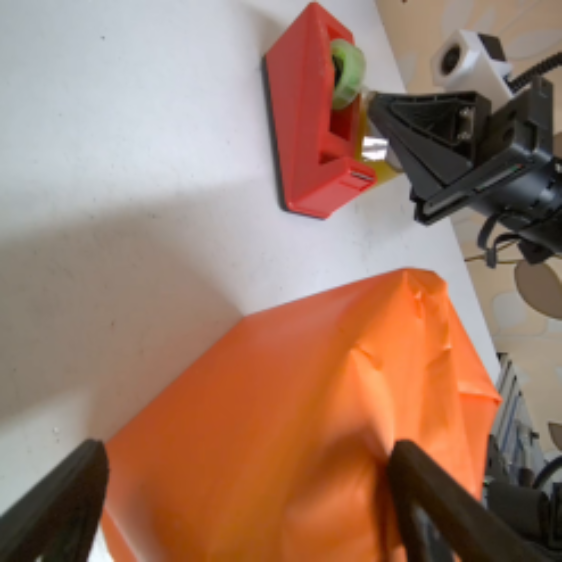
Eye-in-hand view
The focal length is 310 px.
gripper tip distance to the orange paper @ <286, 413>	0.02m
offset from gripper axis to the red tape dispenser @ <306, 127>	Right 0.05m; up 0.08m
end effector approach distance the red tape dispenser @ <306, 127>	0.22m
